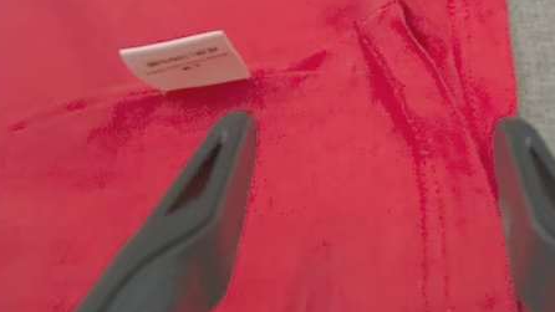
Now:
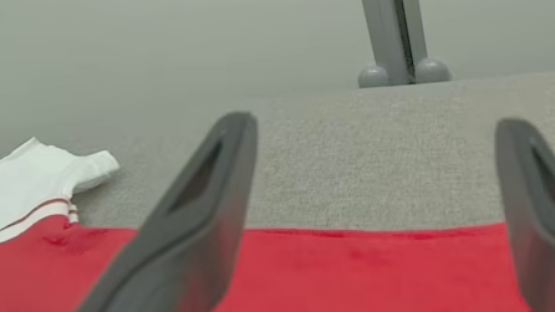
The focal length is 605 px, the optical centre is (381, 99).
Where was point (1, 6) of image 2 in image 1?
out of view
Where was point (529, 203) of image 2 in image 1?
on the gripper
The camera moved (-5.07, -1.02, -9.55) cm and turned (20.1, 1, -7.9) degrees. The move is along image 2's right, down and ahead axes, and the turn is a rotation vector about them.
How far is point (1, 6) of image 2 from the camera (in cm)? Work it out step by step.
Same point in image 1: out of view, so can't triangulate
Estimated depth: about 77.5 cm
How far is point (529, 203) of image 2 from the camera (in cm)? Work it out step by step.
Same point in image 1: it moves with the camera, so can't triangulate
Estimated depth: about 8.7 cm
